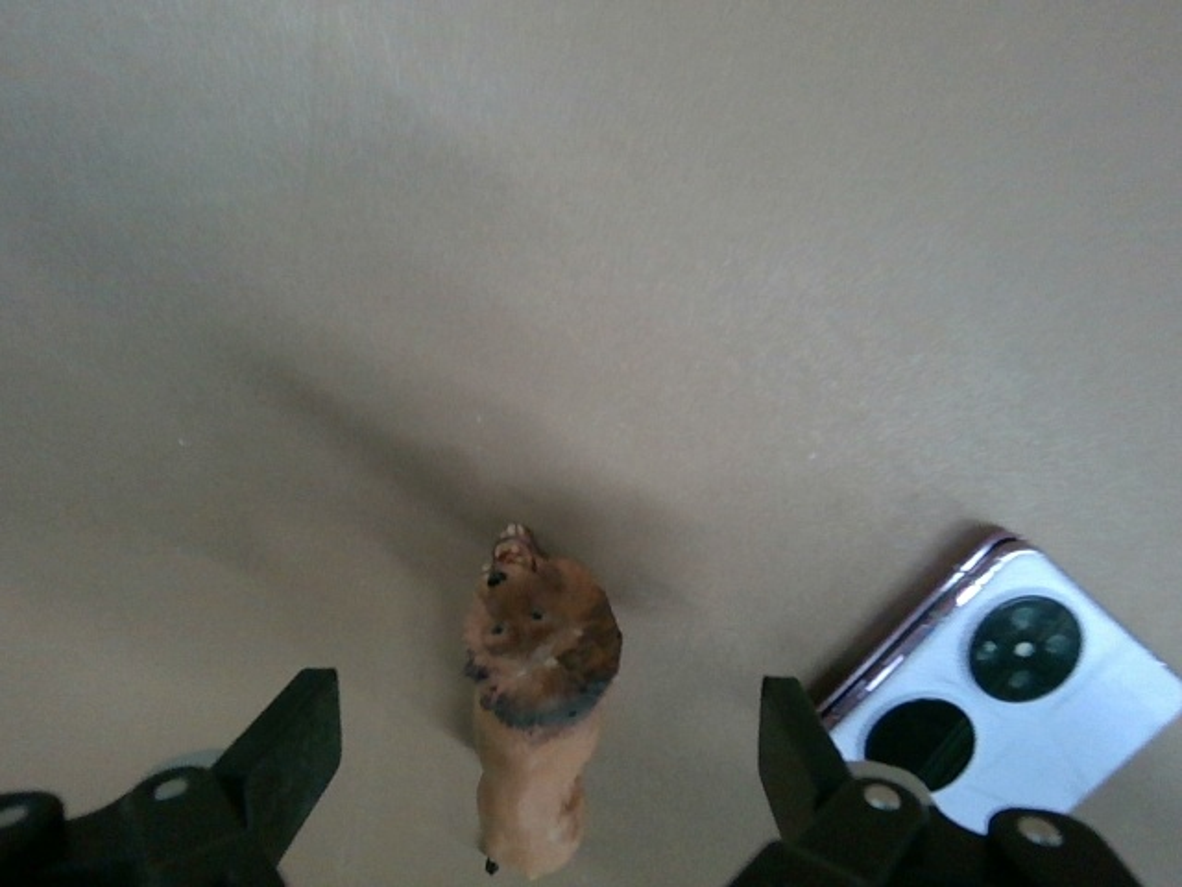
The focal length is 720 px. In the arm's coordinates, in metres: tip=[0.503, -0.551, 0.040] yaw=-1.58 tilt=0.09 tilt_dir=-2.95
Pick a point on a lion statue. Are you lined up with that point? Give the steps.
Lion statue: pixel (538, 710)
Going straight down, the gripper lands at: (551, 722)
Gap right in the image ~ -0.002 m
Gap up in the image ~ 0.009 m
Image right, in the arm's axes = (cos(yaw), sin(yaw)) = (cos(-1.58), sin(-1.58)) = (-0.009, -1.000)
Image up, in the arm's axes = (-sin(yaw), cos(yaw)) = (1.000, -0.009)
Move = gap right * image right + gap up * image up = -0.002 * (-0.009, -1.000) + 0.009 * (1.000, -0.009) = (0.009, 0.002) m
New position = tip + move = (0.503, -0.551) + (0.009, 0.002) = (0.512, -0.549) m
Distance to move = sqrt(0.009**2 + 0.002**2) = 0.009 m
Lined up (within 0.02 m)? 0.009 < 0.02, so yes
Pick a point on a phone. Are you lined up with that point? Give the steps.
Phone: pixel (1007, 675)
Going straight down, the gripper lands at: (551, 722)
Gap right in the image ~ 0.122 m
Gap up in the image ~ -0.007 m (measured parallel to the ground, though from here the point appears above the landing spot)
Image right, in the arm's axes = (cos(yaw), sin(yaw)) = (cos(-1.58), sin(-1.58)) = (-0.009, -1.000)
Image up, in the arm's axes = (-sin(yaw), cos(yaw)) = (1.000, -0.009)
Move = gap right * image right + gap up * image up = 0.122 * (-0.009, -1.000) + (-0.007) * (1.000, -0.009) = (-0.008, -0.122) m
New position = tip + move = (0.503, -0.551) + (-0.008, -0.122) = (0.495, -0.673) m
Distance to move = sqrt((-0.008)**2 + (-0.122)**2) = 0.122 m
Lined up (within 0.02 m)? 0.122 >= 0.02, so no
